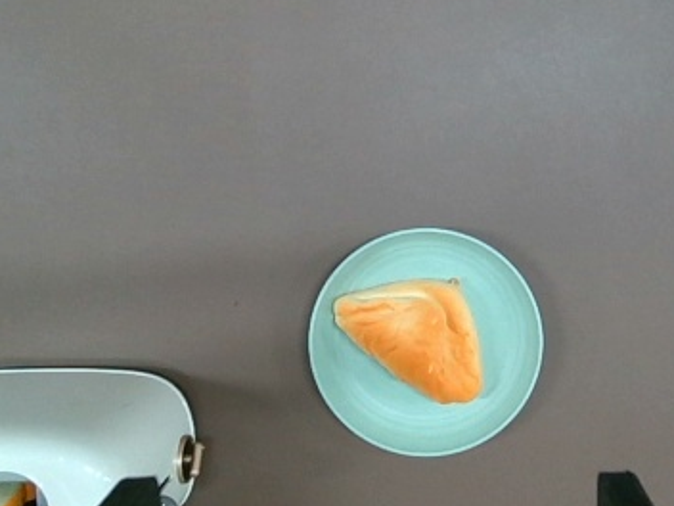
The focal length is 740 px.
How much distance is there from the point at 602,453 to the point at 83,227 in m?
0.504

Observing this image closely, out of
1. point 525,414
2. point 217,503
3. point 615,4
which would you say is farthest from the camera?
point 217,503

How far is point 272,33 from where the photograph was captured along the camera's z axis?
0.633 metres

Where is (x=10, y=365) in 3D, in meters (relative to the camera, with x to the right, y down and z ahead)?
(-0.288, 0.099, 0.704)

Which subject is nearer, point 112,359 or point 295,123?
point 295,123

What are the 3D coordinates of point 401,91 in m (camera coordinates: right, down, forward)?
(0.055, -0.139, 0.627)

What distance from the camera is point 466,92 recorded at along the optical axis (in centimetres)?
62.0

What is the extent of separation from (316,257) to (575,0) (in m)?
0.314

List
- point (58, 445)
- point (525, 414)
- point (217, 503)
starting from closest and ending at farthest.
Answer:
point (58, 445), point (525, 414), point (217, 503)

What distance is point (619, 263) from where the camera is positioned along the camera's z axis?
2.055 ft

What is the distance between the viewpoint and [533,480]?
2.179ft

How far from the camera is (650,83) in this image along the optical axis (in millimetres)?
601

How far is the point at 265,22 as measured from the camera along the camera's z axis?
0.632 metres

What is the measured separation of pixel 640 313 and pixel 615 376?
0.061 m

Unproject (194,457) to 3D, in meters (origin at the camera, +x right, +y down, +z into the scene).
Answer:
(-0.119, 0.172, 0.654)

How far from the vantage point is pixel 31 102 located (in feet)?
2.187

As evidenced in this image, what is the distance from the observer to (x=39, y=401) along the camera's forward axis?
2.012 ft

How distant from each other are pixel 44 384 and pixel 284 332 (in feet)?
0.654

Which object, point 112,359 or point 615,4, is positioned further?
point 112,359

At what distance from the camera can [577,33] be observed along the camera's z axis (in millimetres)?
602

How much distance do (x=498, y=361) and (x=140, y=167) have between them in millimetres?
354

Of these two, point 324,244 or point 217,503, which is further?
point 217,503

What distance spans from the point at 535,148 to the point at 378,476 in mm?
327
